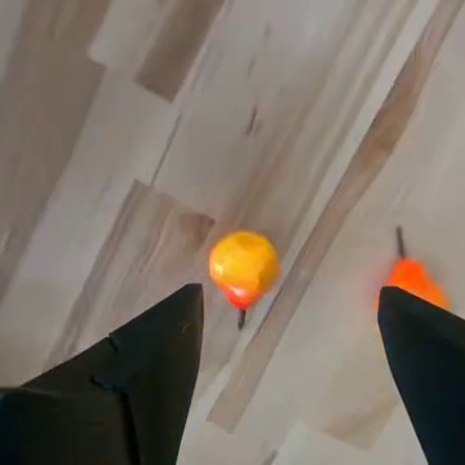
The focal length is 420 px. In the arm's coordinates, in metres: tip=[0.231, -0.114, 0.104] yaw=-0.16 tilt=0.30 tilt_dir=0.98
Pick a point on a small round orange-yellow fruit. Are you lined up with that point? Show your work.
Small round orange-yellow fruit: pixel (244, 264)
Going straight down, the gripper lands at: (253, 268)
Offset right in the image ≈ -0.004 m
Offset up in the image ≈ 0.001 m
Image right, in the arm's axes = (cos(yaw), sin(yaw)) = (cos(-0.16), sin(-0.16)) = (0.987, -0.159)
Image up, in the arm's axes = (-sin(yaw), cos(yaw)) = (0.159, 0.987)
Move = offset right * image right + offset up * image up = -0.004 * (0.987, -0.159) + 0.001 * (0.159, 0.987) = (-0.004, 0.002) m
Target = tip + move = (0.231, -0.114) + (-0.004, 0.002) = (0.227, -0.112) m
Distance to move = sqrt((-0.004)^2 + 0.002^2) = 0.004 m
Lined up (within 0.02 m)? 0.004 < 0.02, so yes
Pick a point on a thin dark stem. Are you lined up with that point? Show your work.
Thin dark stem: pixel (401, 242)
Going straight down, the gripper lands at: (253, 268)
Offset right in the image ≈ 0.075 m
Offset up in the image ≈ 0.008 m
Image right, in the arm's axes = (cos(yaw), sin(yaw)) = (cos(-0.16), sin(-0.16)) = (0.987, -0.159)
Image up, in the arm's axes = (-sin(yaw), cos(yaw)) = (0.159, 0.987)
Move = offset right * image right + offset up * image up = 0.075 * (0.987, -0.159) + 0.008 * (0.159, 0.987) = (0.075, -0.004) m
Target = tip + move = (0.231, -0.114) + (0.075, -0.004) = (0.306, -0.118) m
Distance to move = sqrt(0.075^2 + (-0.004)^2) = 0.075 m
Lined up (within 0.02 m)? 0.075 >= 0.02, so no
